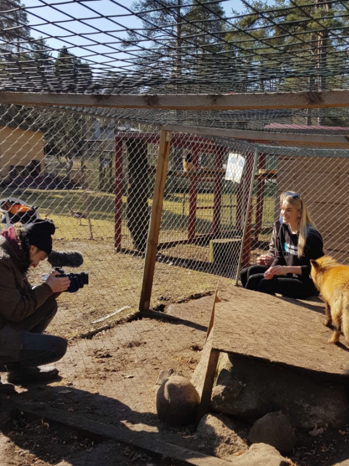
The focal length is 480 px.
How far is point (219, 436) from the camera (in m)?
3.014
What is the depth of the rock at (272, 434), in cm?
296.9
